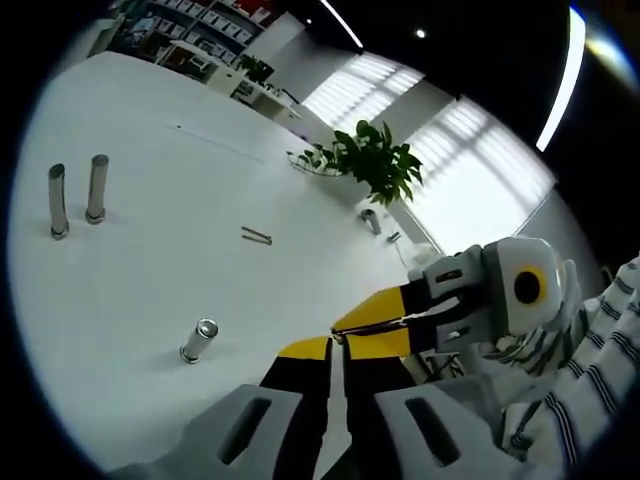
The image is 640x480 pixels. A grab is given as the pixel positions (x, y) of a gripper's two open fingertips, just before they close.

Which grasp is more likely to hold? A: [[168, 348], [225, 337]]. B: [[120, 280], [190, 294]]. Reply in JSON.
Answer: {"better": "A", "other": "misses"}

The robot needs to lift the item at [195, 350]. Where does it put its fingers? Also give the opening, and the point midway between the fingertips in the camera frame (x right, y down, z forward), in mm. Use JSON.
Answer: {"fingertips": [[178, 324], [217, 359]], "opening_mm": 37, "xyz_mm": [-94, 68, 112]}

